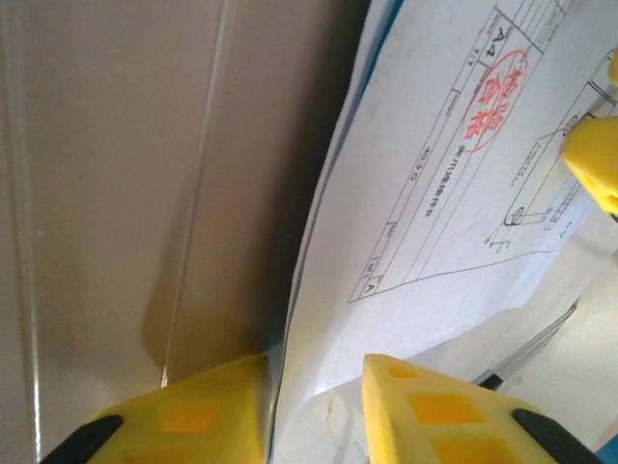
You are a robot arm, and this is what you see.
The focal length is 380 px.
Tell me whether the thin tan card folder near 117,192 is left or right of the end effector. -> Pretty sure it's left.
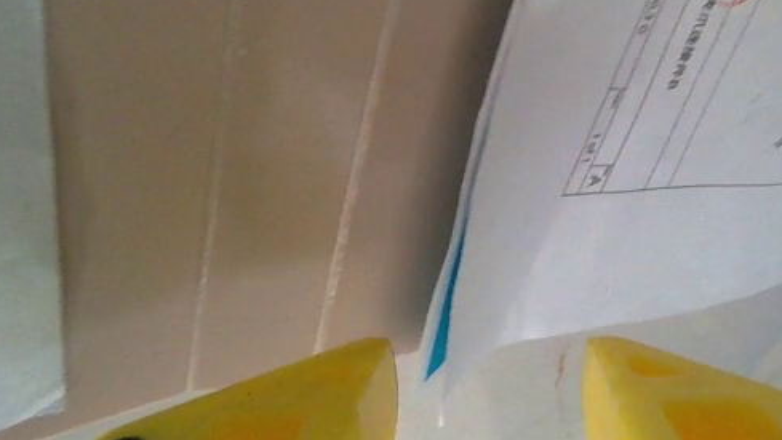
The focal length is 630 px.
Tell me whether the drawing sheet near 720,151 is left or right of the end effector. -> Pretty sure it's right.
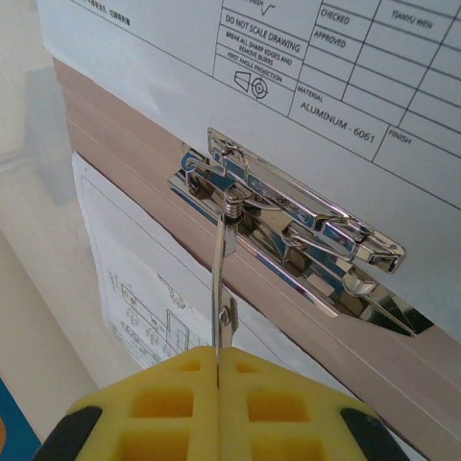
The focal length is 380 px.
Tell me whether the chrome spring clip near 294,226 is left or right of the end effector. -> Pretty sure it's right.
